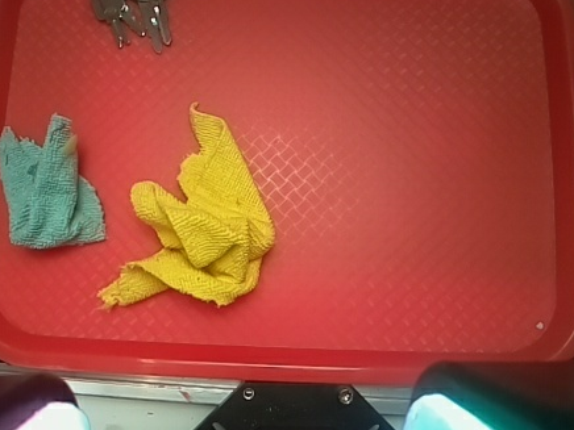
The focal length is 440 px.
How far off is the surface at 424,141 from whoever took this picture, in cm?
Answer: 32cm
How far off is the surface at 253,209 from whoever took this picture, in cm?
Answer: 29cm
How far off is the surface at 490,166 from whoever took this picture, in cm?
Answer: 32cm
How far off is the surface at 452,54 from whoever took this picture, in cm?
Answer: 33cm
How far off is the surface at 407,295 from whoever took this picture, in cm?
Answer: 30cm
